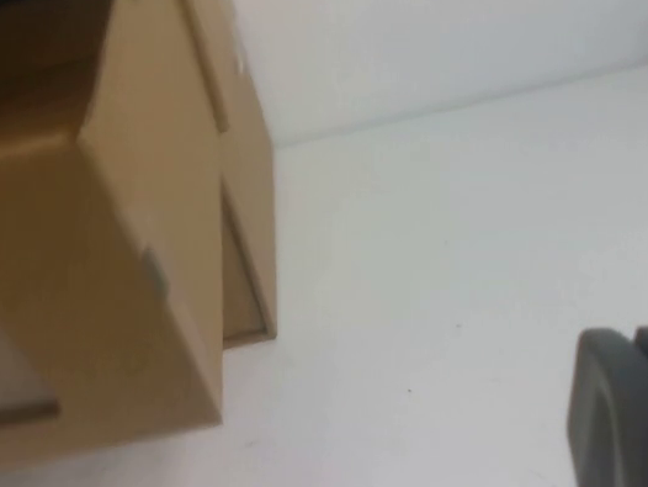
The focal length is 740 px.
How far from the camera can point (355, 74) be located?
2.189ft

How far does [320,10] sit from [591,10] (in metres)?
0.240

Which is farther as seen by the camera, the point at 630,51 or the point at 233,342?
the point at 630,51

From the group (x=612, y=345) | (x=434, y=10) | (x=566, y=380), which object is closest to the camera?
(x=612, y=345)

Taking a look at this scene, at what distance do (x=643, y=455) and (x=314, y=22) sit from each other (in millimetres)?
600

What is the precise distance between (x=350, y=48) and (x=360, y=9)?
35mm

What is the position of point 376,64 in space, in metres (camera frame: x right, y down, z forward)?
(0.047, -0.160, 0.664)

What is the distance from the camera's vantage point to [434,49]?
2.169 ft

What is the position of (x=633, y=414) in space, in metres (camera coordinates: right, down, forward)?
(0.035, 0.020, 0.085)

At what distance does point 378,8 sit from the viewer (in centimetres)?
63.5

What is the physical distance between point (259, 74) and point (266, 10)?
2.24 inches

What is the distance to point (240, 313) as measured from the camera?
18.17 inches

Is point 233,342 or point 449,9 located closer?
point 233,342

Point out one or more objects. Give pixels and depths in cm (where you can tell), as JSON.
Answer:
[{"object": "box", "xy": [106, 243]}, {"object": "pale wall", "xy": [450, 10], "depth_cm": 64.2}]

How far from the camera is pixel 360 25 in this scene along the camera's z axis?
0.642m

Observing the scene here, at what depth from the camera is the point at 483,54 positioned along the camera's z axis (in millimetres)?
669

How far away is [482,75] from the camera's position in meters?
0.680

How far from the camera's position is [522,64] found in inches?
26.71
